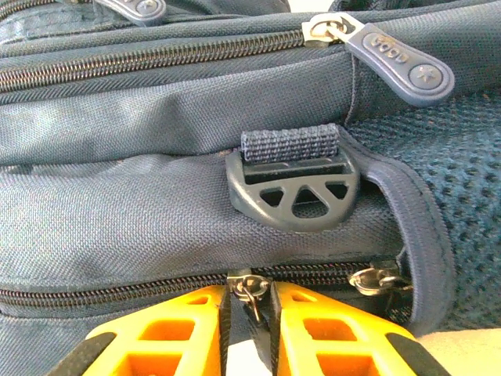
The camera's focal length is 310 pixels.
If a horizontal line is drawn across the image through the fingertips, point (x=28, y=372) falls below it.
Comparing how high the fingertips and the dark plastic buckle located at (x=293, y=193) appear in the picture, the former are lower.
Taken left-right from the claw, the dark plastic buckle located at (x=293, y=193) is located 9 millimetres to the right.
